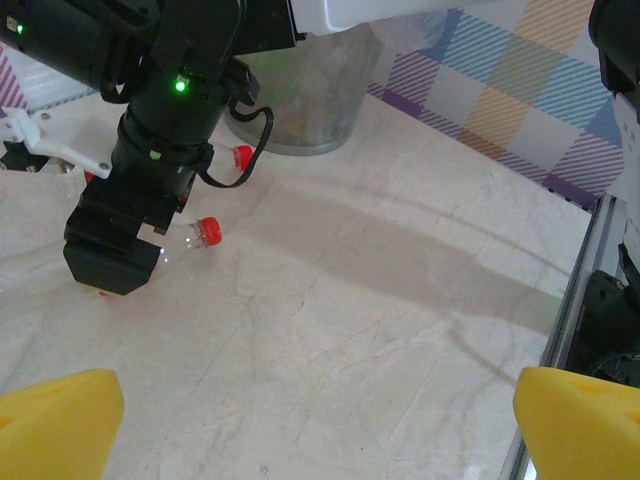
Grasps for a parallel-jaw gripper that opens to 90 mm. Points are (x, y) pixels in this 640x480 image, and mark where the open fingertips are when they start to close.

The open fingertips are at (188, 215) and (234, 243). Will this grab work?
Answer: Yes

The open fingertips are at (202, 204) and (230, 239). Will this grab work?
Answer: No

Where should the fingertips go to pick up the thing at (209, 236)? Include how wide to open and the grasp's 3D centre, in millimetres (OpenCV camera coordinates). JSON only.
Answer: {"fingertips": [[191, 237], [225, 226]], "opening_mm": 41, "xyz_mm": [-121, -11, 451]}

